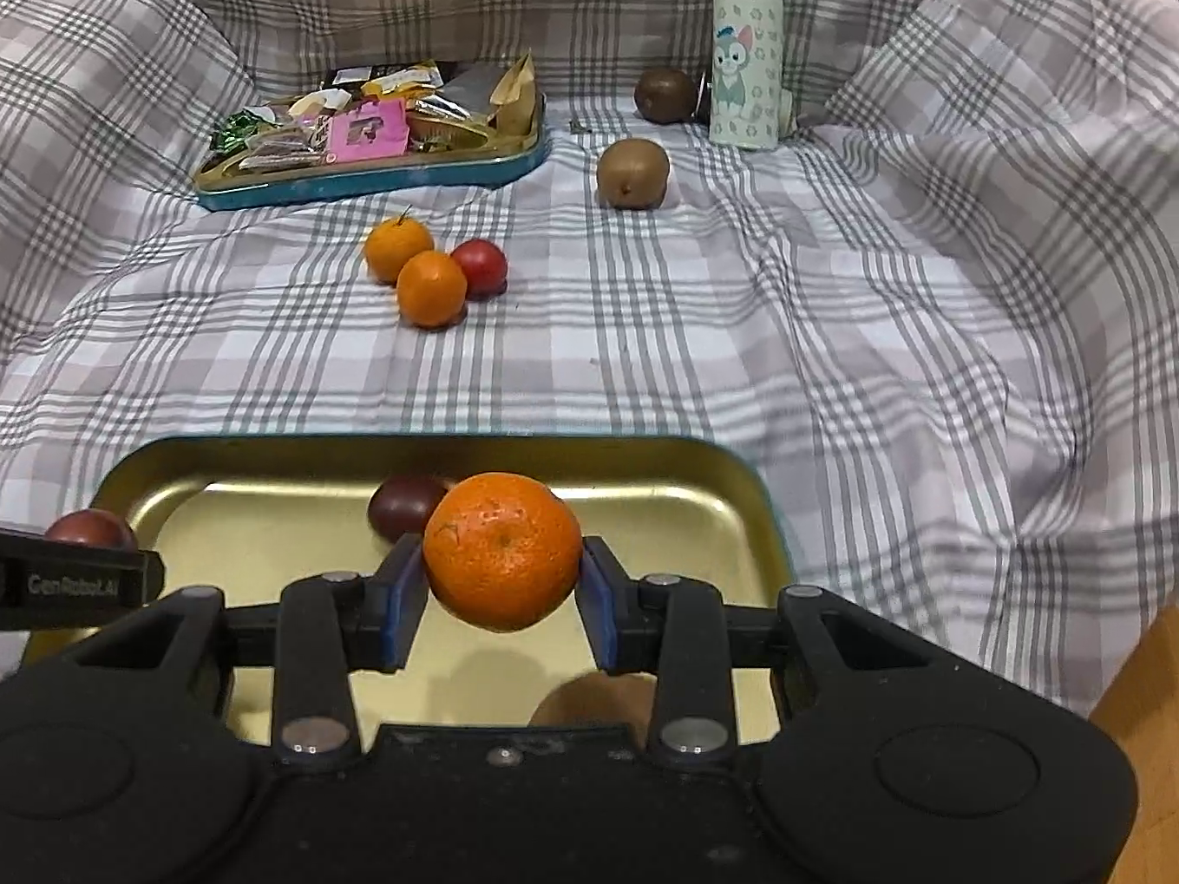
**Question:** Suppose someone stood far beyond both objects, looking straight back toward the camera. Which would be nearer to them, the small red fruit at (481, 267) or the mandarin at (502, 562)?
**Answer:** the small red fruit

**Question:** Counting pixel rows from the top of the image, which of the mandarin at (502, 562) or the small red fruit at (481, 267) has the lower row index?
**Answer:** the small red fruit

**Question:** If the true camera distance of the small red fruit at (481, 267) were mistakenly recorded as the distance of the mandarin at (502, 562), would the recorded value for the mandarin at (502, 562) be too low or too high?
**Answer:** too high

